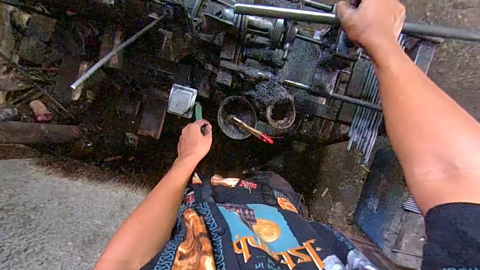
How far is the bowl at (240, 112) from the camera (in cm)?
69.4
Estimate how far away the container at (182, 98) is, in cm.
66.4
